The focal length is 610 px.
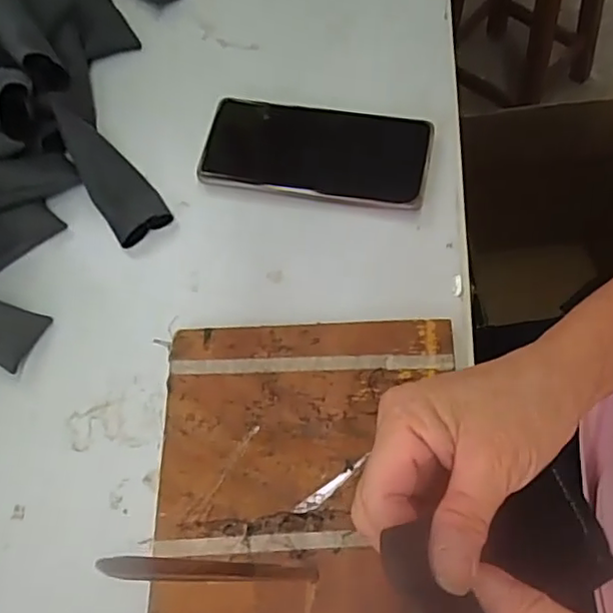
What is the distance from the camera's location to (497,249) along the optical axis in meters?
1.197

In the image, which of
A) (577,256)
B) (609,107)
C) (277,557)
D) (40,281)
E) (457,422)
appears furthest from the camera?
(577,256)

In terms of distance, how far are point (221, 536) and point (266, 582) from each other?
3.7cm

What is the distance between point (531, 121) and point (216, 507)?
2.479ft

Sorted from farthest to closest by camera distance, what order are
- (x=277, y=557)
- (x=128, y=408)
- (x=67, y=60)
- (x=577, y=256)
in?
(x=577, y=256) > (x=67, y=60) > (x=128, y=408) > (x=277, y=557)

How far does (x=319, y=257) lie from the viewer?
1.448ft

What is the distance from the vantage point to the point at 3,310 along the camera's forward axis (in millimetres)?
438

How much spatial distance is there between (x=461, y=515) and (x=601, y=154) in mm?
922

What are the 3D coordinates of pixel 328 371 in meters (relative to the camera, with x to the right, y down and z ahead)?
(0.017, 0.043, 0.385)

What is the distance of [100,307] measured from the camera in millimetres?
445

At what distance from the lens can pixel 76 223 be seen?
1.552 feet

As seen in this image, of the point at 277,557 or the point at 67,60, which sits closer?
the point at 277,557

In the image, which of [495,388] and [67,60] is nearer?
[495,388]

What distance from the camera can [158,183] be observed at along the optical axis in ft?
1.569

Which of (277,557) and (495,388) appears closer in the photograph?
(495,388)

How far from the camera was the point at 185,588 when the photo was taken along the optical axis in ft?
1.119

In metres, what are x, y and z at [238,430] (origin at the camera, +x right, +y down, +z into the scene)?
(-0.037, 0.077, 0.377)

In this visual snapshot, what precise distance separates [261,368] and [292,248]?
98mm

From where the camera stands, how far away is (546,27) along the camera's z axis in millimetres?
1308

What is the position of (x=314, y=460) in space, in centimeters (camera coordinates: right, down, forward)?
(0.7, 9.3, 36.2)

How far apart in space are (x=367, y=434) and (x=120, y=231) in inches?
8.85

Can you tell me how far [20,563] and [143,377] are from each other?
0.414 ft

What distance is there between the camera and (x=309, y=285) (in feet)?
1.408
